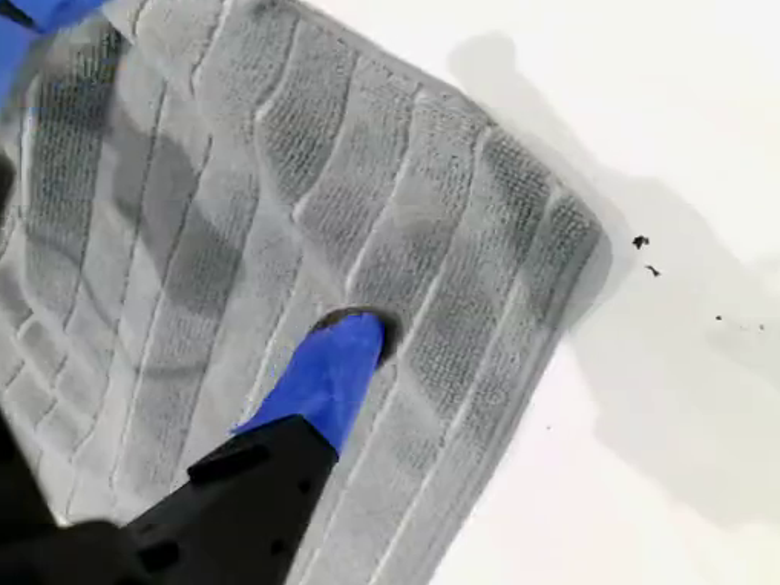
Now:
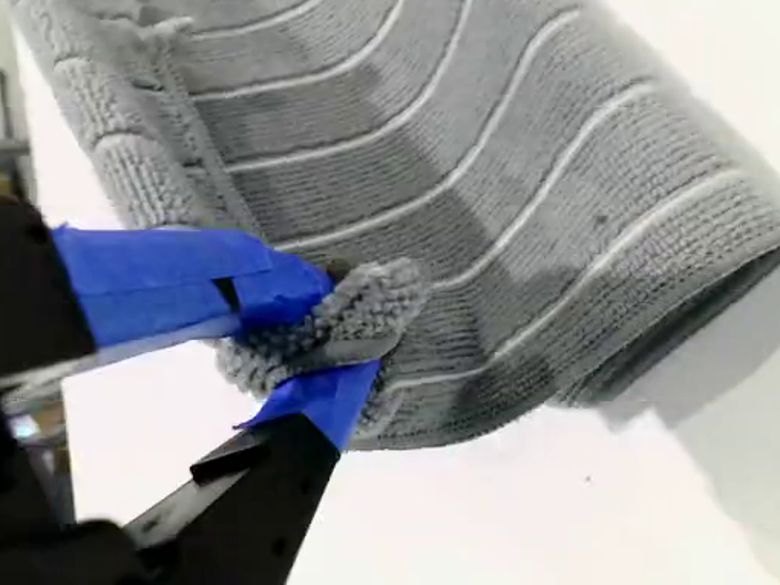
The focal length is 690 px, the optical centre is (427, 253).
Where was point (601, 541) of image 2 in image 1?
out of view
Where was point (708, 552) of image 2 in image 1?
out of view
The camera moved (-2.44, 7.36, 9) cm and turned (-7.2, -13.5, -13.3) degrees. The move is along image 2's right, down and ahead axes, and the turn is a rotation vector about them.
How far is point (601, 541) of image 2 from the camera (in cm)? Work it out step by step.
In image 1: out of view, so can't triangulate
Depth ≈ 17.9 cm
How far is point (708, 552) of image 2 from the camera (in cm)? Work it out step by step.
In image 1: out of view, so can't triangulate
Depth ≈ 15.9 cm
